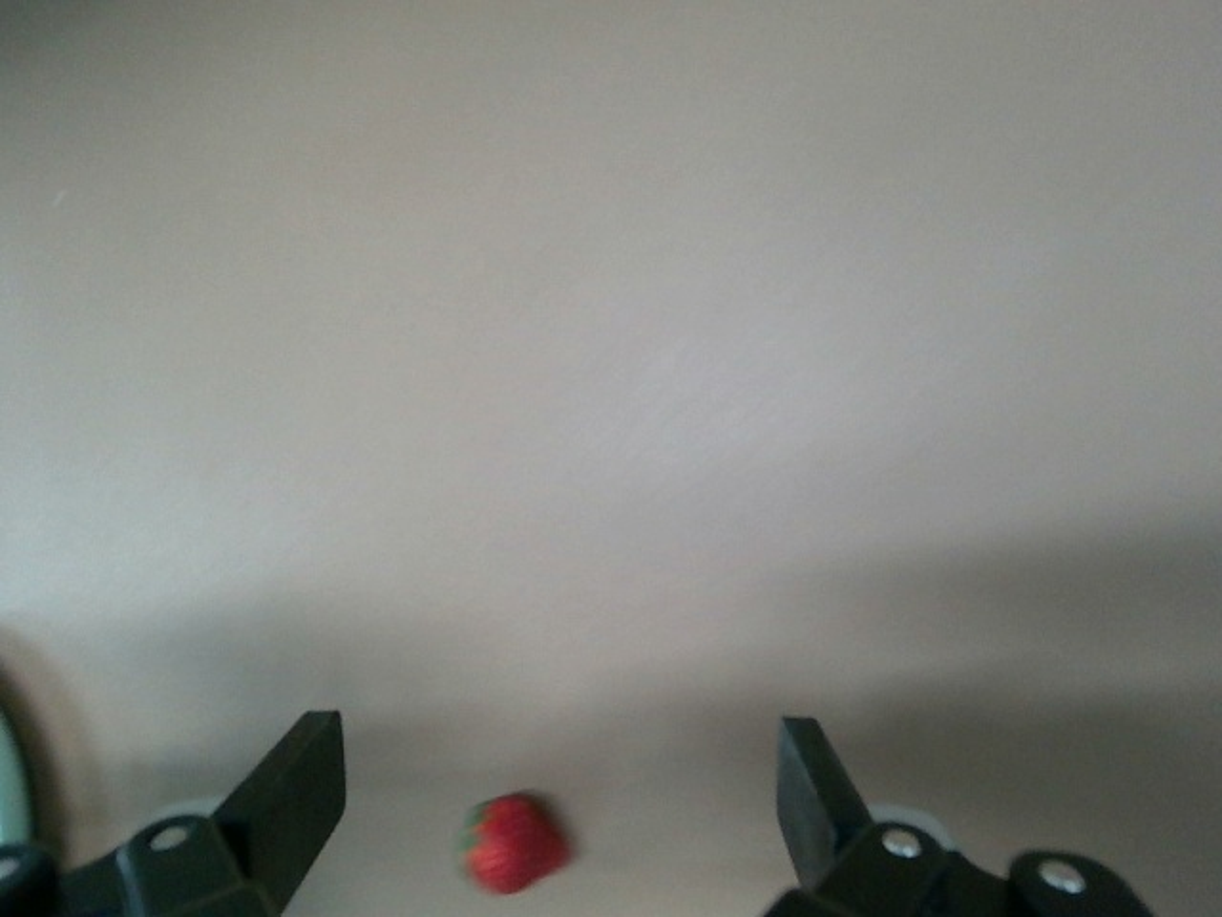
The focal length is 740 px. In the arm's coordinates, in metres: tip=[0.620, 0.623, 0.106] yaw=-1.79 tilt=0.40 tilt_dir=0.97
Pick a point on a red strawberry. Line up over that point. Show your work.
Red strawberry: at (516, 845)
Where the gripper would land: (696, 633)
Offset right in the picture ~ -0.064 m
Offset up in the picture ~ -0.078 m
Picture right, in the arm's axes = (cos(yaw), sin(yaw)) = (cos(-1.79), sin(-1.79)) = (-0.217, -0.976)
Picture up, in the arm's axes = (-sin(yaw), cos(yaw)) = (0.976, -0.217)
Move = offset right * picture right + offset up * picture up = -0.064 * (-0.217, -0.976) + (-0.078) * (0.976, -0.217) = (-0.062, 0.079) m
New position = tip + move = (0.620, 0.623) + (-0.062, 0.079) = (0.558, 0.702) m
Distance to move = sqrt((-0.062)**2 + 0.079**2) = 0.100 m
Lined up already (within 0.02 m)? 0.100 >= 0.02, so no
